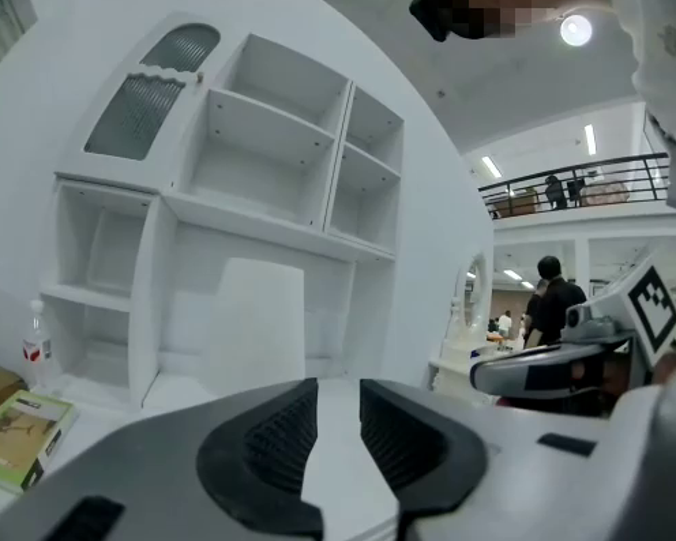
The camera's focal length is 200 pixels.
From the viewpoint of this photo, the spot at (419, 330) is 1155 millimeters away.
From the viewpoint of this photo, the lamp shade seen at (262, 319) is 237 millimeters away.
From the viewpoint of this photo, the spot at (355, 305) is 854 millimeters away.
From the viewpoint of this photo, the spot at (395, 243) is 707 millimeters away.
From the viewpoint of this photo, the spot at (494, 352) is 1491 millimeters away.
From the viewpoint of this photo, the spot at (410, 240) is 1095 millimeters away.
